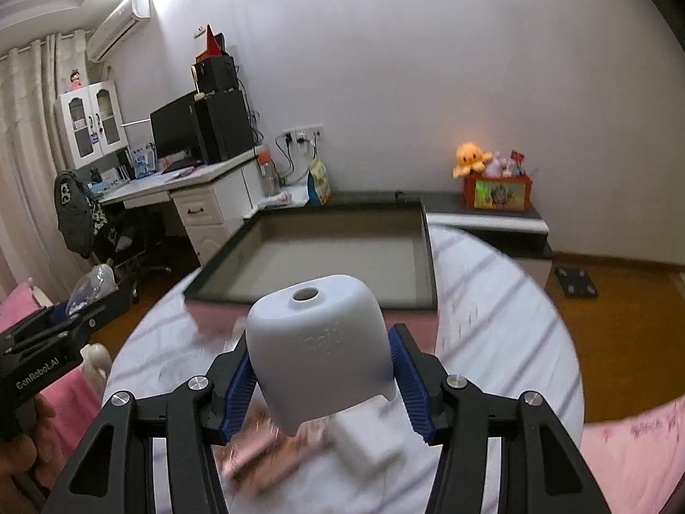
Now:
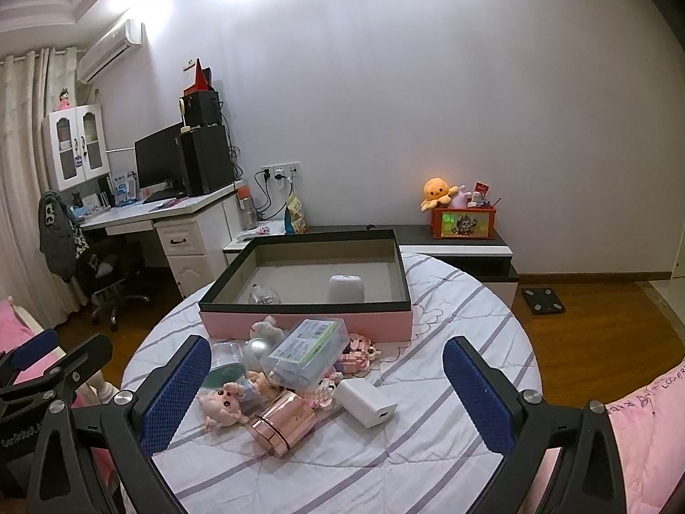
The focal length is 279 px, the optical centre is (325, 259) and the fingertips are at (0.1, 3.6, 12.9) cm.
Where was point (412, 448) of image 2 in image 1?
[416, 501]
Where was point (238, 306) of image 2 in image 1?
[232, 295]
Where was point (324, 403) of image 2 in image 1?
[312, 438]
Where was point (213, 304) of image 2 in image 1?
[199, 294]
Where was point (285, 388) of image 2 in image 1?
[266, 413]
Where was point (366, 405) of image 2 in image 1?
[362, 450]
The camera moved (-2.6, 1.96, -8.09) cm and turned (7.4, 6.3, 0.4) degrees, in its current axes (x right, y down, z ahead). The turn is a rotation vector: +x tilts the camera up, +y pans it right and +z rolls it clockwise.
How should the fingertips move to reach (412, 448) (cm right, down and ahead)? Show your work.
Match in image 1: (416, 501)
Lens distortion: too large to triangulate
Estimated depth ~ 19.7 cm
Right of the camera ~ 7.8 cm
Down from the camera ~ 16.8 cm
From the fingertips = (right, down, depth) - fingertips = (7.8, 16.8, 19.7) - (0.1, 3.6, 12.9) = (7.7, 13.2, 6.8) cm
Between the fingers? no
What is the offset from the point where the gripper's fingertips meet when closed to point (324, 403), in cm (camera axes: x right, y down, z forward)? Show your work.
Match in image 1: (312, 438)
Lens distortion: too large to triangulate
Estimated depth ~ 24.5 cm
Right of the camera ~ -0.1 cm
Down from the camera ~ 14.0 cm
From the fingertips = (right, down, depth) - fingertips = (-0.1, 14.0, 24.5) - (0.1, 3.6, 12.9) = (-0.2, 10.4, 11.6) cm
Between the fingers? no
